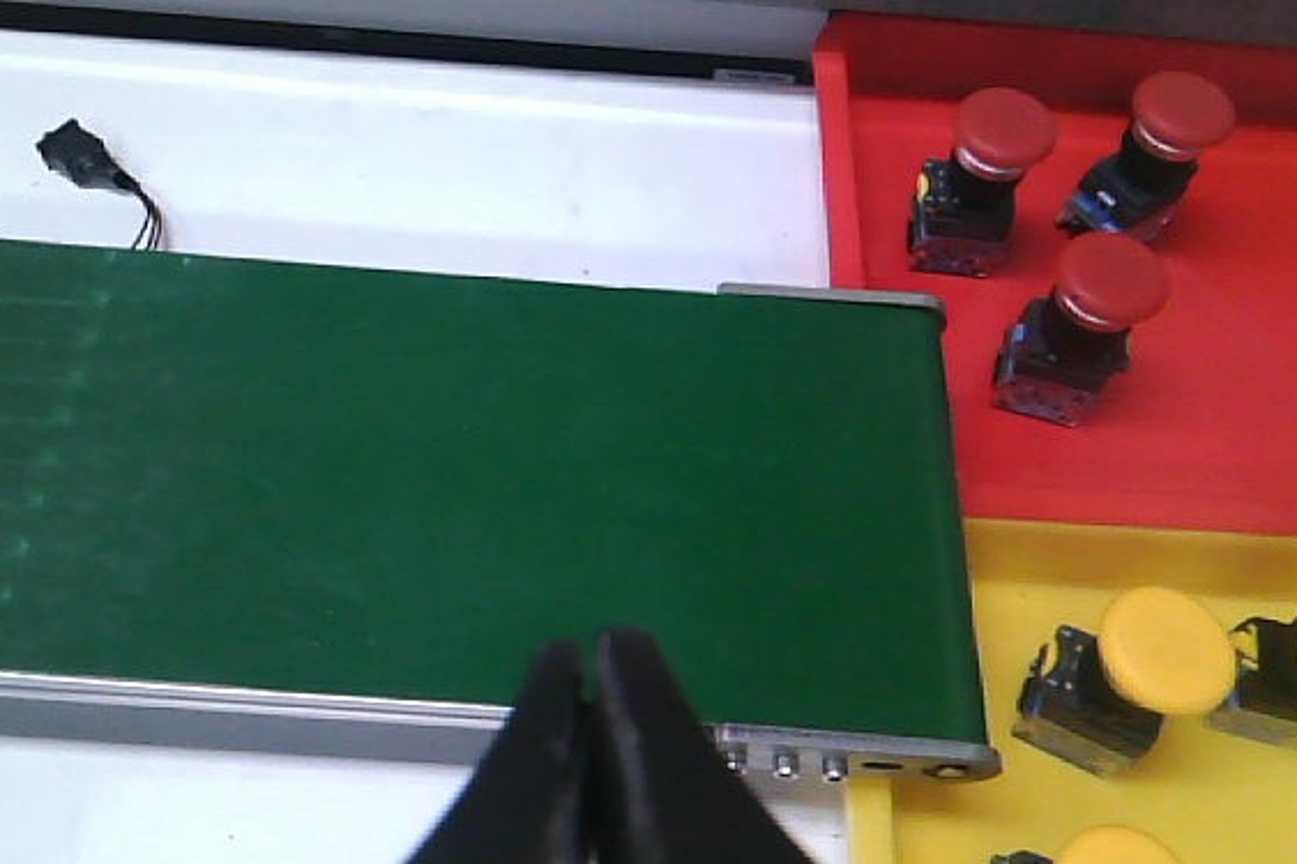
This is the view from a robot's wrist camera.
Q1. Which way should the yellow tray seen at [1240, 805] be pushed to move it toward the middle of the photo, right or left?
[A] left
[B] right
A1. [A] left

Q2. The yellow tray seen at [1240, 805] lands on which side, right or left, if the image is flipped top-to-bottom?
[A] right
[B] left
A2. [A] right

